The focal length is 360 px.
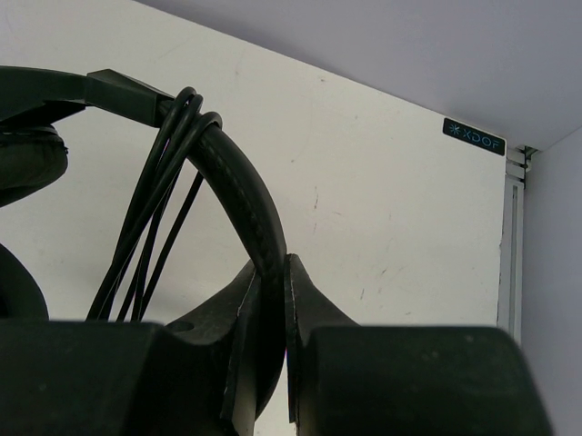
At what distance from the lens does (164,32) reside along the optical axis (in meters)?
0.538

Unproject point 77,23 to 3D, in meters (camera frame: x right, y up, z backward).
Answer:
(-0.314, 0.295, -0.518)

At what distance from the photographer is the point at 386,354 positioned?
0.107 ft

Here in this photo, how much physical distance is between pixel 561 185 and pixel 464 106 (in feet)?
0.612

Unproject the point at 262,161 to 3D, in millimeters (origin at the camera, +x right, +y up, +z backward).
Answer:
(-40, 86, -492)

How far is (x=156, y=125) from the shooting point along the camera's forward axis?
0.365 ft

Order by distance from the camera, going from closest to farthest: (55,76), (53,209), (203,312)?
1. (203,312)
2. (55,76)
3. (53,209)

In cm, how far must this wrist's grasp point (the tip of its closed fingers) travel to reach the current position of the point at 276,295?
3.8

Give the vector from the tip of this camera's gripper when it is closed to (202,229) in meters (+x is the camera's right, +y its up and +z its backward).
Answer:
(-0.105, 0.009, -0.295)

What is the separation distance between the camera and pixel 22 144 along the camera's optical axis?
0.121 m

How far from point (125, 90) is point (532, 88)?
1.883ft

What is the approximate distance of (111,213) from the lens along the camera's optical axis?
43.2cm

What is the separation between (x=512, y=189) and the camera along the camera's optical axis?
0.568 m

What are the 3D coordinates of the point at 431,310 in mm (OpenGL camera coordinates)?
(181, -112, -458)

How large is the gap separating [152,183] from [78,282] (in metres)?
0.360

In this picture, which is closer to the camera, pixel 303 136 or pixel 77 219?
pixel 77 219

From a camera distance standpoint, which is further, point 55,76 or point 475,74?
point 475,74

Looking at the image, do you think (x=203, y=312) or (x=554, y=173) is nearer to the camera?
(x=203, y=312)

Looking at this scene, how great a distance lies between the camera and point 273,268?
11.2 cm

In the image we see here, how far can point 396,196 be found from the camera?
50.9 centimetres

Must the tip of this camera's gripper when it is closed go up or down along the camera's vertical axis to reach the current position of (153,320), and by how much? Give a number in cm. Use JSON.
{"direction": "down", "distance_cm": 9.3}

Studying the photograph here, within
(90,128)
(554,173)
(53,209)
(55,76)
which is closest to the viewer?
(55,76)

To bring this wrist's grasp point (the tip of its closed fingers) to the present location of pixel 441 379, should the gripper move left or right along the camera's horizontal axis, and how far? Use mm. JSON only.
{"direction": "right", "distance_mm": 20}

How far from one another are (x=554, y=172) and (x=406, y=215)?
0.264m

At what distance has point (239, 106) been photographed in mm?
516

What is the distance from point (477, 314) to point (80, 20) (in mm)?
702

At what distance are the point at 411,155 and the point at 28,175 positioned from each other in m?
0.502
